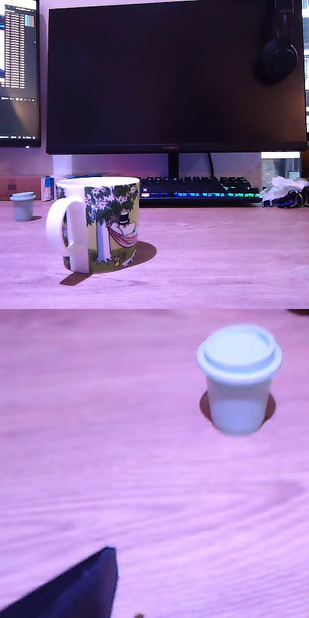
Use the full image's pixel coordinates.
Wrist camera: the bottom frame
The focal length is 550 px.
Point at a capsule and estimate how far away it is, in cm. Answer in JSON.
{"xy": [237, 379], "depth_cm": 22.5}
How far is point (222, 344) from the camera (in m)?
0.235
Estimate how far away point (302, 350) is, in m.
0.311
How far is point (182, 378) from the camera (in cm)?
28.8
